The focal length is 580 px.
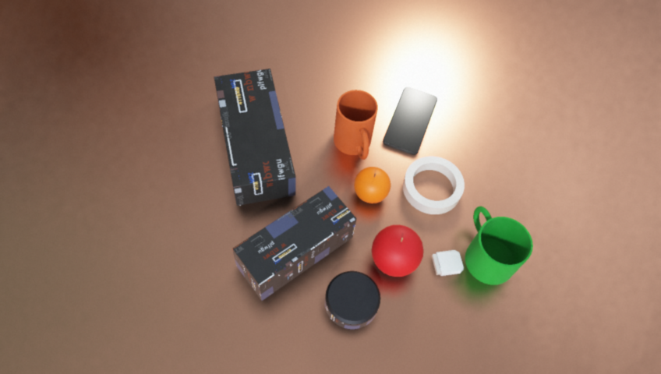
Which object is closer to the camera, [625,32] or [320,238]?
[320,238]

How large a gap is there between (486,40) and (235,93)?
0.542 meters

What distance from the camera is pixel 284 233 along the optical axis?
881mm

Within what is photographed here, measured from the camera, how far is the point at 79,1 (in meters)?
1.189

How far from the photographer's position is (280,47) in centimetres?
115.9

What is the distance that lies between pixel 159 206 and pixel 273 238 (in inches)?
9.05

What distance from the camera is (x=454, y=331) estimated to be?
89.9cm

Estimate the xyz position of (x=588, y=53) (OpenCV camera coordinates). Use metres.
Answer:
(0.534, -0.277, 1.196)

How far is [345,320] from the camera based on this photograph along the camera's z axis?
86.3cm

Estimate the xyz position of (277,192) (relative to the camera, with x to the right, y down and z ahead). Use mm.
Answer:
(-90, 9, 972)

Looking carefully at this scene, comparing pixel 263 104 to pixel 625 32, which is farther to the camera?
pixel 625 32

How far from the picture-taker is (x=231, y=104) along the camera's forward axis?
100.3 cm

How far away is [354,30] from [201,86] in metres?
0.336

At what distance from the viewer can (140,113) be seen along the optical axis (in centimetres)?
106.3

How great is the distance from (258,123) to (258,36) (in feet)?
0.885

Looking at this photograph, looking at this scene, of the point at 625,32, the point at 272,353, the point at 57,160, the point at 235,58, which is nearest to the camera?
the point at 272,353

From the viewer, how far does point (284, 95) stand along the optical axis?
1.101 meters
